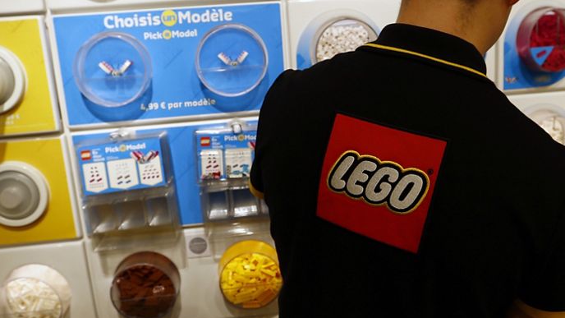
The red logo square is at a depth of 0.701m.
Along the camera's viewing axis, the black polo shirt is 0.697m out.
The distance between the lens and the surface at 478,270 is 0.700m.
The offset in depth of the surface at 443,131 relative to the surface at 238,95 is -0.525m.
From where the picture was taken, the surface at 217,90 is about 1.191m away.
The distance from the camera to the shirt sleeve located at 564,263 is 0.710m.
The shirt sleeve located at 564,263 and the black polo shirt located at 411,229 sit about 0.193m from each other.
